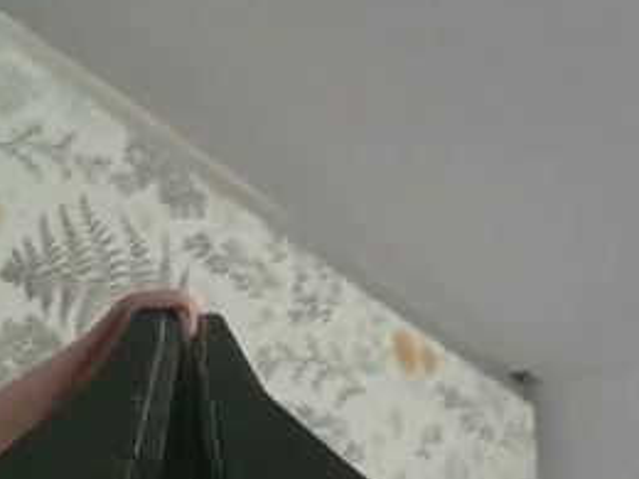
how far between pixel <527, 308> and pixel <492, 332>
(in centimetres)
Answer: 6.5 centimeters
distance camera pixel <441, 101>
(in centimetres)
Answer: 64.0 centimeters
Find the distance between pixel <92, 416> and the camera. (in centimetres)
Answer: 9.6 centimeters
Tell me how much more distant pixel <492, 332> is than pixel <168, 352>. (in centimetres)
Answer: 83.8 centimeters
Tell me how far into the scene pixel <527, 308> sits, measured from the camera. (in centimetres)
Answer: 90.3 centimeters
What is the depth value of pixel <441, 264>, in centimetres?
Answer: 83.6 centimeters
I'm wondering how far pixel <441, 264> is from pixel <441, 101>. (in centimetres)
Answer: 22.5 centimeters
